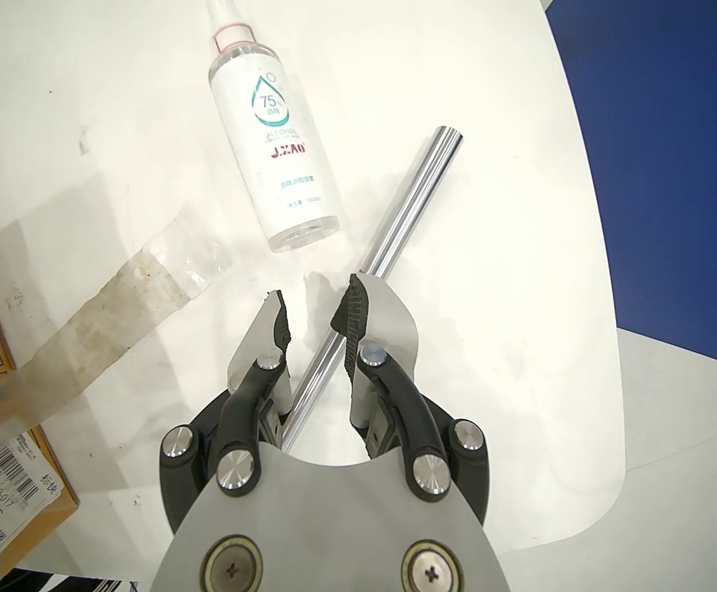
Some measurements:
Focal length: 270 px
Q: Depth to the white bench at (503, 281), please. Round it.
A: Maybe 0.16 meters.
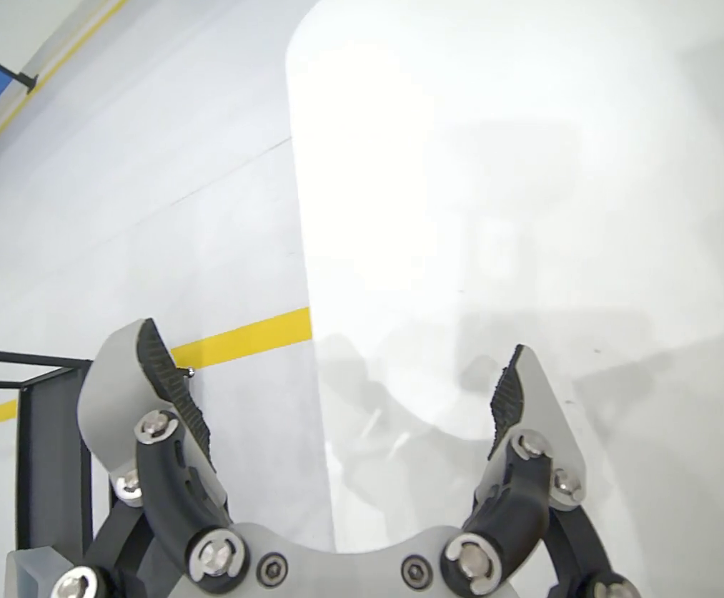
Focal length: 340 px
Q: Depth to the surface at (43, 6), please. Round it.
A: Maybe 2.05 meters.
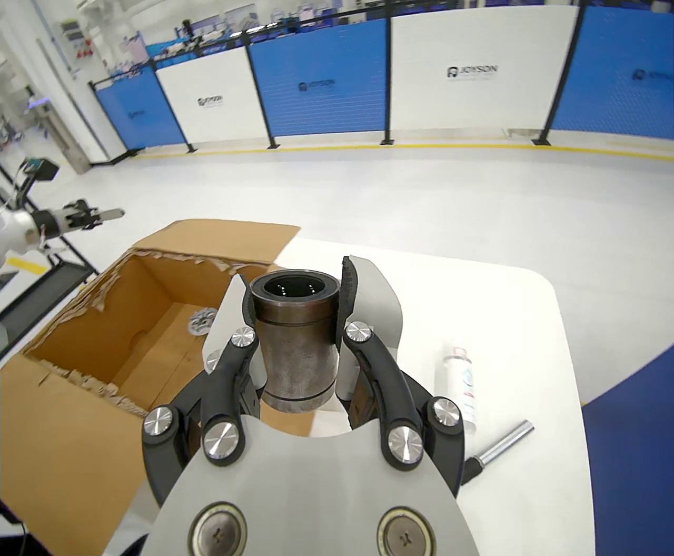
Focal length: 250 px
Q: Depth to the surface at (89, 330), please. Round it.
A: Maybe 0.41 meters.
